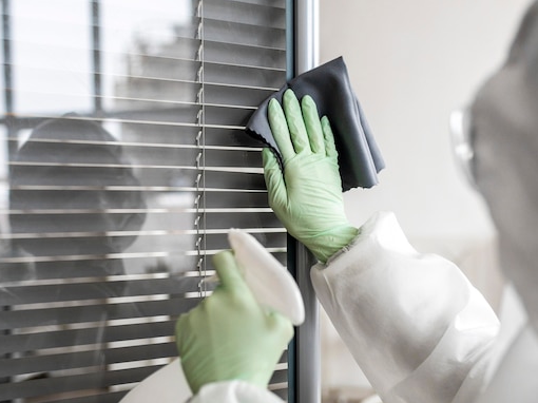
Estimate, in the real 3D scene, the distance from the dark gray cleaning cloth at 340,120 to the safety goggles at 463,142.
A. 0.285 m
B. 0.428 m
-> A
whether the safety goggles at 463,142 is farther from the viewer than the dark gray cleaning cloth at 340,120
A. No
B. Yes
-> A
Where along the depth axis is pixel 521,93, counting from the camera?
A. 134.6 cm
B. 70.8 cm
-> B
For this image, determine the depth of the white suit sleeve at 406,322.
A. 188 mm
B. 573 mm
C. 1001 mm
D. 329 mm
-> C
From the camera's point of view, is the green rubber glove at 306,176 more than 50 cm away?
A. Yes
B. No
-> A
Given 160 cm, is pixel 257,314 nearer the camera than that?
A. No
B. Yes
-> B
